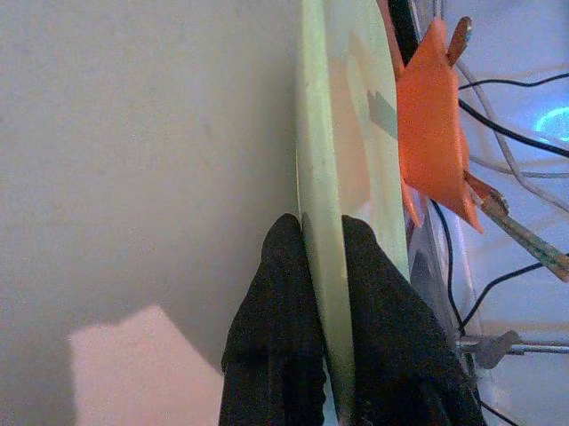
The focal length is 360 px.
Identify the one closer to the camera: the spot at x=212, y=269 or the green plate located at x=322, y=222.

the green plate located at x=322, y=222

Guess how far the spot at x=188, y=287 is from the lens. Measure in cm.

10.2cm

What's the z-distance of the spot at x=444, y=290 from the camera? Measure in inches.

20.2in

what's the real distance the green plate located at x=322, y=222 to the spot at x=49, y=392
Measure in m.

0.066m

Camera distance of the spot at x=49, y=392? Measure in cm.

7.4cm

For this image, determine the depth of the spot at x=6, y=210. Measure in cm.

7.0cm

